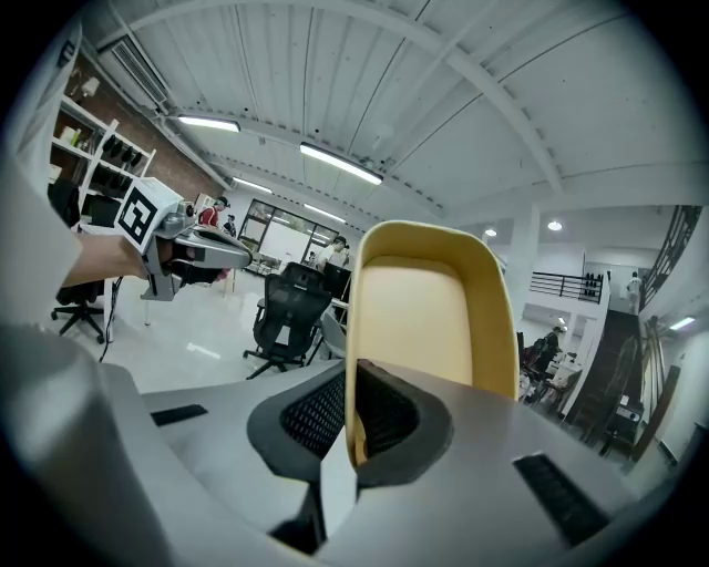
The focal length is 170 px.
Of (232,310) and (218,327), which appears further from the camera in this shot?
(232,310)

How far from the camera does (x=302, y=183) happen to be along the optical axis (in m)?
3.869

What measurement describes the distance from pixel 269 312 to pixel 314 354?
862mm

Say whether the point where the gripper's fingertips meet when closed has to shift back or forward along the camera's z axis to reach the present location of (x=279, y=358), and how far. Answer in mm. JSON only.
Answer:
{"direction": "forward", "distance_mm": 1213}

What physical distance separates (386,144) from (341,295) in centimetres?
222.7

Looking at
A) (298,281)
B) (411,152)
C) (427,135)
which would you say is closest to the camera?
(298,281)

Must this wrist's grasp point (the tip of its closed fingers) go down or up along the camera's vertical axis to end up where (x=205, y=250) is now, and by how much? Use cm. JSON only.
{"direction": "up", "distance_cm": 8.9}

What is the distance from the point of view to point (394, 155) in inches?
77.01

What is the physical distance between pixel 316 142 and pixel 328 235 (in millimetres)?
3028

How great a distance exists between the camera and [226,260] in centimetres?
19.3

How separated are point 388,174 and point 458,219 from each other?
1.380 metres

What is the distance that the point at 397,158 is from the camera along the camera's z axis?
6.563ft

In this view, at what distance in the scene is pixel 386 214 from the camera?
408.9cm

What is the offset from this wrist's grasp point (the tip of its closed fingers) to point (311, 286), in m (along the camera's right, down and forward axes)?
(-0.331, -0.002, 1.147)

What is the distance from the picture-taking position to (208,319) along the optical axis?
72.14 inches

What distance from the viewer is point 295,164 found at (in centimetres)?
300.3

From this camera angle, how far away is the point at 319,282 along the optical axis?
4.258 ft

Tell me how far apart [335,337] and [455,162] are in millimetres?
2437

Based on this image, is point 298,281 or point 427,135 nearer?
point 298,281

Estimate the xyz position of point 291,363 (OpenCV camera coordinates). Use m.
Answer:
(-0.722, 0.948, 1.703)

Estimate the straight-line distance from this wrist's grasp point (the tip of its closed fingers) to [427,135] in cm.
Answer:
223.9

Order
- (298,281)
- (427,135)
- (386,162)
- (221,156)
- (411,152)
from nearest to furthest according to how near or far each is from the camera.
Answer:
(298,281), (427,135), (411,152), (386,162), (221,156)

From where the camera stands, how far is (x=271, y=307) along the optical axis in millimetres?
1268

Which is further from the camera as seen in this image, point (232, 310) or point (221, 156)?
point (221, 156)

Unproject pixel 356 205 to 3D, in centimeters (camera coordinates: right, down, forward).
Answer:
(0.1, -195.9, 420.3)

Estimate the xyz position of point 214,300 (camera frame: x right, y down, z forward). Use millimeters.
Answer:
(-2443, 363, 2375)

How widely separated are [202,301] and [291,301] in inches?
84.82
